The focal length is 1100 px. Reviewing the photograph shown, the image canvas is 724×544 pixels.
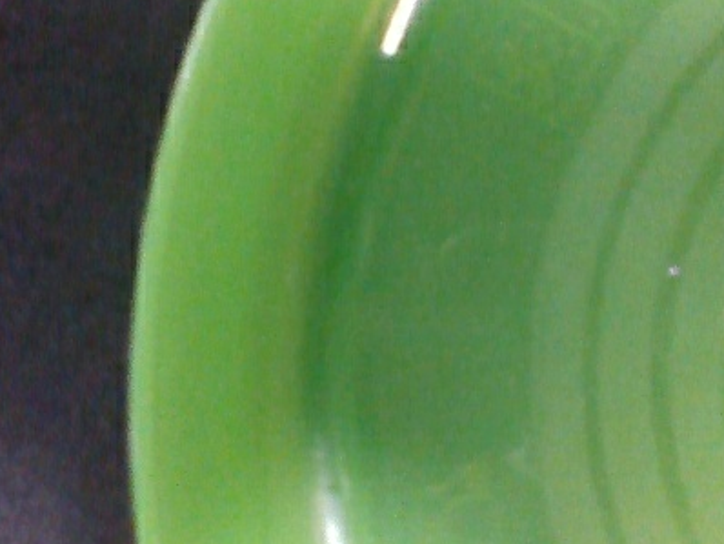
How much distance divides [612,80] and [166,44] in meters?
0.05

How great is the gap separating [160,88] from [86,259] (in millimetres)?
19

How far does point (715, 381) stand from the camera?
11.1cm

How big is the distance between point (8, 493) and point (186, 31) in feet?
0.17

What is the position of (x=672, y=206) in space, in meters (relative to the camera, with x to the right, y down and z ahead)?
(0.031, -0.007, 0.111)

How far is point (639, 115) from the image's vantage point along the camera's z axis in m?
0.11

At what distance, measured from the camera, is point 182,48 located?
0.12 metres

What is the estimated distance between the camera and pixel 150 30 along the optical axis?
115 mm

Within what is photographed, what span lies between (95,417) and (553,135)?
0.181 ft

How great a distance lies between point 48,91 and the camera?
0.12 metres

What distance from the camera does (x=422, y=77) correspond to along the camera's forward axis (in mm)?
111

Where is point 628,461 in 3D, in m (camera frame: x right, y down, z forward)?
(0.027, 0.019, 0.112)

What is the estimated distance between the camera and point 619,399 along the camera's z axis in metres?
0.11

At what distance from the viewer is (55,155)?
11.6cm

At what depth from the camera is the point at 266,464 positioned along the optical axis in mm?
108

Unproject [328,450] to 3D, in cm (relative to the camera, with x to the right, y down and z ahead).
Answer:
(-0.3, 1.8, 11.2)

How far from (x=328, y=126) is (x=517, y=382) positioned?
0.03 m

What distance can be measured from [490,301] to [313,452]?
2.3 cm
